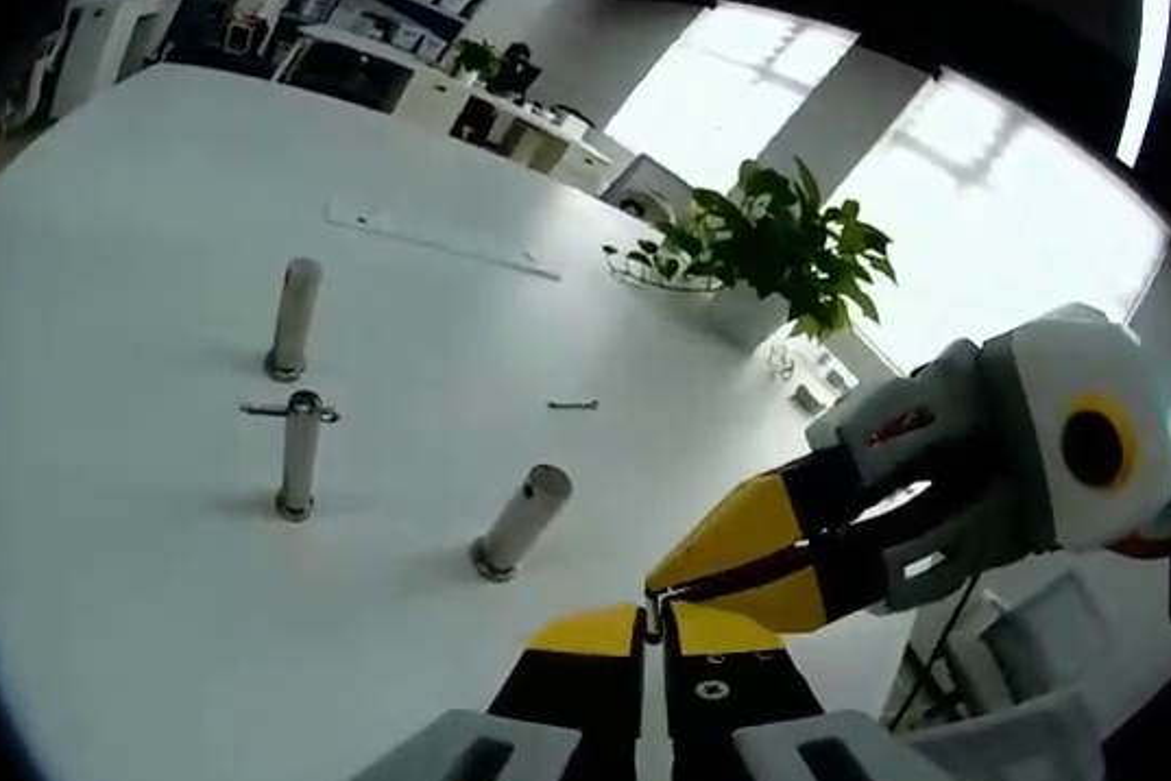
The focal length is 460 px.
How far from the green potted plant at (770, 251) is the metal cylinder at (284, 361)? 73.1 centimeters.
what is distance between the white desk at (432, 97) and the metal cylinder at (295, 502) 290.4 centimeters.
